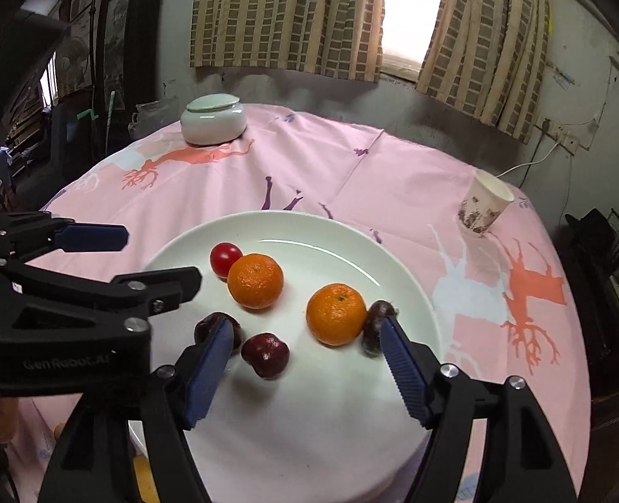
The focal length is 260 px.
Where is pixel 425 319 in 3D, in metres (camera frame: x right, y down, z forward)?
(0.095, 0.055, 0.188)

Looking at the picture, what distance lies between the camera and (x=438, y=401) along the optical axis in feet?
0.208

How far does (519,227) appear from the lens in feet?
1.138

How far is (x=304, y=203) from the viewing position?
0.312 meters

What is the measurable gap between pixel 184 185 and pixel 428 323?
0.353 meters

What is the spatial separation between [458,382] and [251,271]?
0.160m

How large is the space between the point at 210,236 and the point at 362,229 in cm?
17.6

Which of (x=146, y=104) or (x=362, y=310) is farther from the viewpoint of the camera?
(x=146, y=104)

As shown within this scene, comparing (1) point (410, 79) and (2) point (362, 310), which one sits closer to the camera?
(2) point (362, 310)

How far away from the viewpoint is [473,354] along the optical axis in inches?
7.54

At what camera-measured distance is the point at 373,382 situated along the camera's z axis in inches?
6.75

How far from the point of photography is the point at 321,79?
902mm

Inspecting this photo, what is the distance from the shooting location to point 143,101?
1116 mm

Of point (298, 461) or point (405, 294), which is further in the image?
point (405, 294)

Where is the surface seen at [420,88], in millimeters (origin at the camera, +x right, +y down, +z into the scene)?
(383, -566, 687)

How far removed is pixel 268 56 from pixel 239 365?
1.163m

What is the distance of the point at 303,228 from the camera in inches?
9.94
